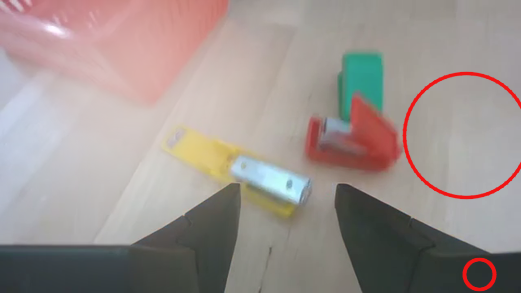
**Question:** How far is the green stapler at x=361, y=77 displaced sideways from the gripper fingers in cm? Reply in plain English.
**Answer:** Taken left-right from the claw, the green stapler at x=361, y=77 is located 3.6 cm right.

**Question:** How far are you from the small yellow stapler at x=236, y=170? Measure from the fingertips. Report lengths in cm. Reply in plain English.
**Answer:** The Euclidean distance from the gripper fingertips to the small yellow stapler at x=236, y=170 is 2.6 cm.

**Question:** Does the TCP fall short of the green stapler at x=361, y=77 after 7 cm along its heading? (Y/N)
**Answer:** N.

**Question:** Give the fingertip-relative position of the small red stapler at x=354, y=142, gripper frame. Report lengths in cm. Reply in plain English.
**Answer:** Seen from the gripper's frame, the fingertips reach the small red stapler at x=354, y=142 by moving 2.7 cm right, 2.1 cm up and 0.5 cm forward.

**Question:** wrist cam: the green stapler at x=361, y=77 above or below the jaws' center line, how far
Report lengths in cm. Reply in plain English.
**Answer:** The vertical component of the green stapler at x=361, y=77's offset from the gripper axis, in the wrist image, is 4.5 cm up.

